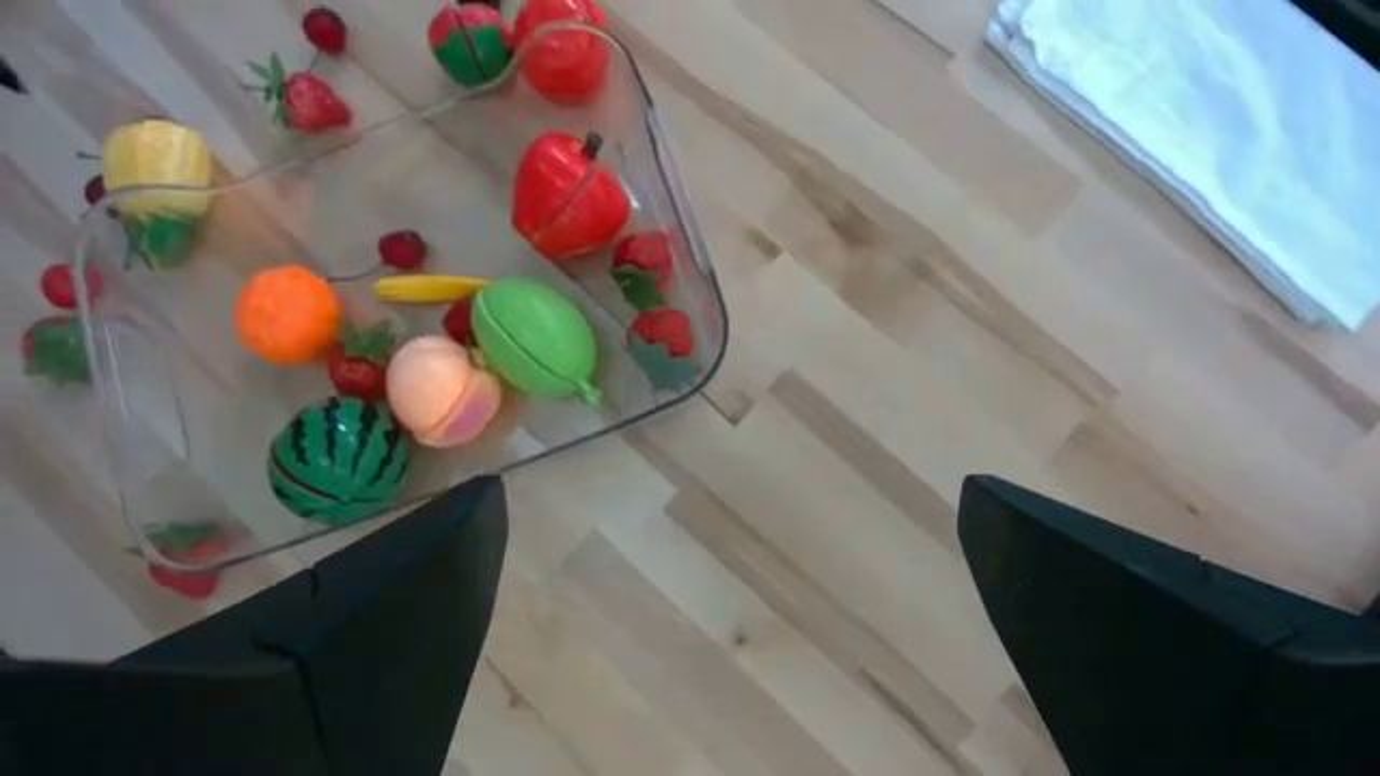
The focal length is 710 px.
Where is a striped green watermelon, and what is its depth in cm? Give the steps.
Location: (337, 458)
Edges: (271, 442), (403, 475)
Span in the image = sqrt((403 - 271)**2 + (475 - 442)**2) = 136 px
Actual span ~ 6.3 cm
Distance = focal length * actual span / span in the image = 710 * 6.3 / 136 = 32.9 cm
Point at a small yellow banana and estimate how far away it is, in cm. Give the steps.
Location: (432, 289)
Edges: (374, 289), (479, 289)
Span in the image = 479 - 374 = 105 px
Actual span ~ 5.2 cm
Distance = focal length * actual span / span in the image = 710 * 5.2 / 105 = 35.2 cm
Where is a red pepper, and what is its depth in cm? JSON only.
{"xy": [566, 199], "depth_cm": 33.6}
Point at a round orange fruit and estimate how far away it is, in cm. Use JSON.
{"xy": [290, 313], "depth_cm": 35.4}
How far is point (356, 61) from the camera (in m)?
0.412
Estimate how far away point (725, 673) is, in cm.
35.1
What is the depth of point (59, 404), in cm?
39.9
